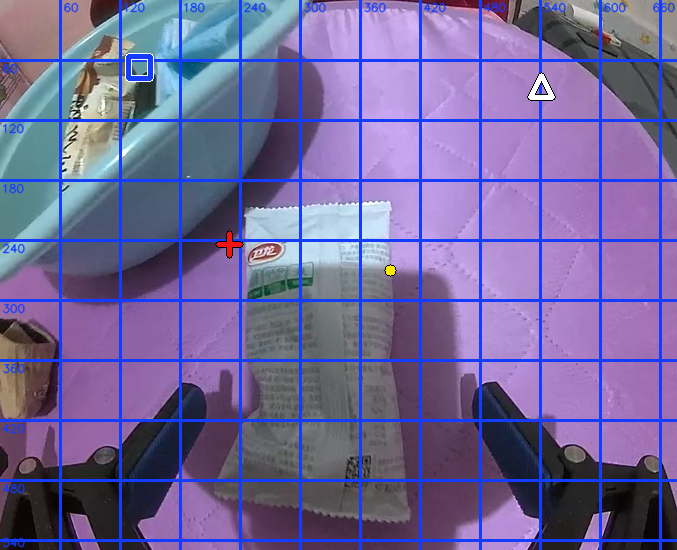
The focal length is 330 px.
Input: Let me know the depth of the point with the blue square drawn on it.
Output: The camera is 203 mm from the point with the blue square drawn on it.
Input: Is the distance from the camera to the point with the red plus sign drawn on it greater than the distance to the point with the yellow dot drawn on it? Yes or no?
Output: yes
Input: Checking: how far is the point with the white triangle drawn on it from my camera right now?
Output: That's 189 mm.
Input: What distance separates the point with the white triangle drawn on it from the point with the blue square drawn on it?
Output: It comes to 338 mm.
